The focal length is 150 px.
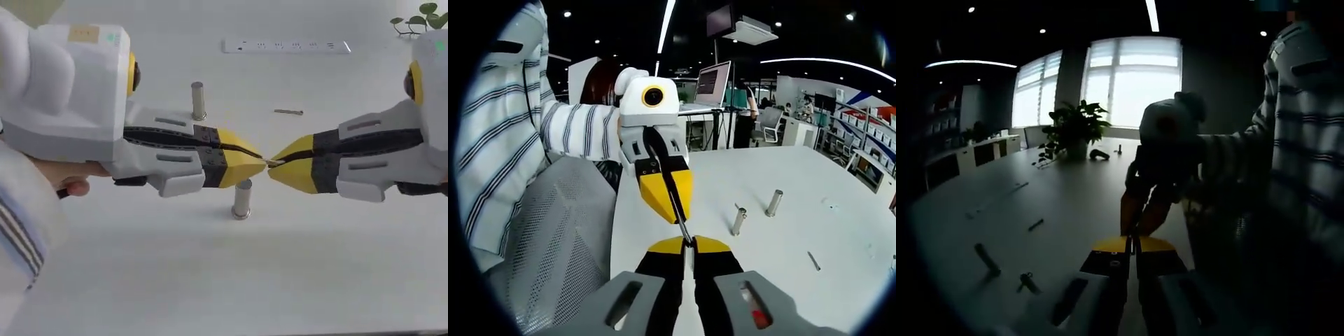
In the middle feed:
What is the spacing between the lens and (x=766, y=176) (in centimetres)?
43.7

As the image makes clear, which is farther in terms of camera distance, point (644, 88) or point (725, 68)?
point (725, 68)

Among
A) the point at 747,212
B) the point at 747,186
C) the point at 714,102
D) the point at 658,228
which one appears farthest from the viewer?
the point at 714,102

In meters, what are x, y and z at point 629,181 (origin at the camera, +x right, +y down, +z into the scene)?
(-0.155, 0.032, 0.421)

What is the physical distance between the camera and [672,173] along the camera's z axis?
0.459 ft

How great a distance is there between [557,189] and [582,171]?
0.302 feet

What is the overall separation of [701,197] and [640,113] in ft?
0.833

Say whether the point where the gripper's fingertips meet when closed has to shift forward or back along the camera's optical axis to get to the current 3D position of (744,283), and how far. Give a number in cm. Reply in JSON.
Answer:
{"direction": "back", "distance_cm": 7.7}

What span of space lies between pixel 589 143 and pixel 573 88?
11.392 feet

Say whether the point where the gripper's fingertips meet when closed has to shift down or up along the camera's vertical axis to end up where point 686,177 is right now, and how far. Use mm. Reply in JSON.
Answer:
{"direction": "up", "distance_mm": 56}

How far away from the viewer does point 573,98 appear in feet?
7.549

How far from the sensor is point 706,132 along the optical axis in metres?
2.419

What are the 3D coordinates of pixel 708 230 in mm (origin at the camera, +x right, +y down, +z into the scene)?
(52, 114, 268)

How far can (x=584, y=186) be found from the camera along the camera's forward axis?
275 mm

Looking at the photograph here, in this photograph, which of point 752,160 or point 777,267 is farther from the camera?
point 752,160

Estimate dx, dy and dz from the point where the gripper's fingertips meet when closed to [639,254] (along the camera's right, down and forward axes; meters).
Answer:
(-0.078, 0.081, 0.092)

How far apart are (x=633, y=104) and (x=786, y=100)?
6.073 m

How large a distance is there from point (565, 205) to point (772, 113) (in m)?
3.061

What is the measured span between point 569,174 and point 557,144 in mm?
69

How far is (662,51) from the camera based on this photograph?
10.979 feet

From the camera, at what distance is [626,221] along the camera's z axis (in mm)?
286

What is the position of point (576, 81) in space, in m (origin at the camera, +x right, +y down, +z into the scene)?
(-2.329, -1.975, 2.189)

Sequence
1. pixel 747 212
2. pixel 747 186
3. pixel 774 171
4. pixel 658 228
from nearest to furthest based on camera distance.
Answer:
1. pixel 658 228
2. pixel 747 212
3. pixel 747 186
4. pixel 774 171

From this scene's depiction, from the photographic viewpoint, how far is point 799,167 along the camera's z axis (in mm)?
495

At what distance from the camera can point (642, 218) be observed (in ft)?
0.965

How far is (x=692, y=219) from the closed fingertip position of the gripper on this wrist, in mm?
172

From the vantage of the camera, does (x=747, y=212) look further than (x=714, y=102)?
No
